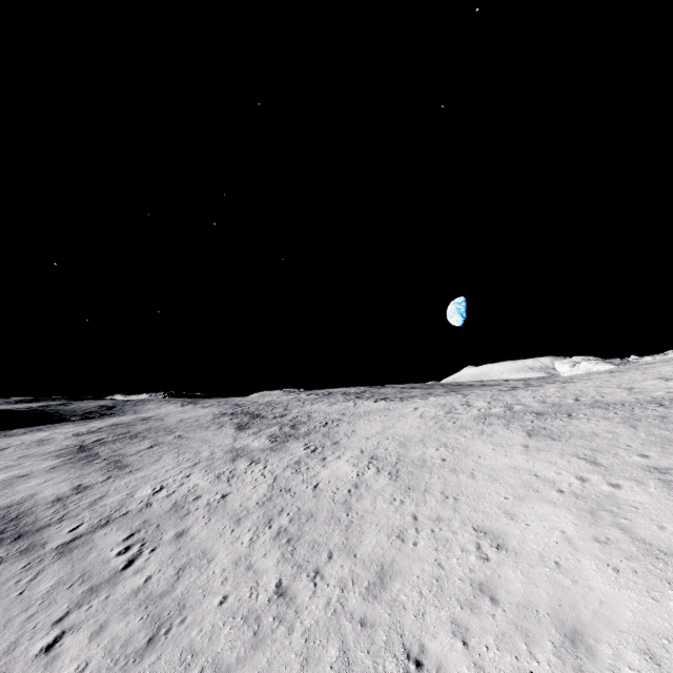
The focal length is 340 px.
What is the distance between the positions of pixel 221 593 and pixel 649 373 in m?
27.3

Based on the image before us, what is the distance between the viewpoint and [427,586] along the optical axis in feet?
26.6

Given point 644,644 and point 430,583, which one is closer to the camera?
point 644,644

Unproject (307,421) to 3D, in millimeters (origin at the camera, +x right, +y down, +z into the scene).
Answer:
(-2911, 8522, 33875)

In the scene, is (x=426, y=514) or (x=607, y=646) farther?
(x=426, y=514)

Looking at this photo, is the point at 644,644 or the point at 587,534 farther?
the point at 587,534

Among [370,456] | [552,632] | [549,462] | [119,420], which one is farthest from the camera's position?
[119,420]

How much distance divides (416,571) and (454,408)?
1974 centimetres

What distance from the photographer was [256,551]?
1120 centimetres

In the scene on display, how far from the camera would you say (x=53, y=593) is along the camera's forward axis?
35.5 feet

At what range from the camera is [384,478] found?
48.8 ft

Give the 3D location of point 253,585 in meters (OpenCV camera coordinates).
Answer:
(-2.35, 7.08, 9.59)

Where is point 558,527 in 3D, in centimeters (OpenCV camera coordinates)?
(592, 508, 896)

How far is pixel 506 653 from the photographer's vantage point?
610 centimetres

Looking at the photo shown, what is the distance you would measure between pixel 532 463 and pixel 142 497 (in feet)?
61.8

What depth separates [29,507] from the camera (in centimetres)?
1841

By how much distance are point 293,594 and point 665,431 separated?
14.1m

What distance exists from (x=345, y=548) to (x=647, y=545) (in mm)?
7514

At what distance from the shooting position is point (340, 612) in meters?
7.97

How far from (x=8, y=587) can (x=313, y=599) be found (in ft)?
36.8

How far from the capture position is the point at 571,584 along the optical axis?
7.13 metres

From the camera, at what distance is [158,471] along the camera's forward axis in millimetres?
22188

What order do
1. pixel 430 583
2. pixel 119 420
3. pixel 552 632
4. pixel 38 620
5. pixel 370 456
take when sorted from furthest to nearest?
pixel 119 420 → pixel 370 456 → pixel 38 620 → pixel 430 583 → pixel 552 632
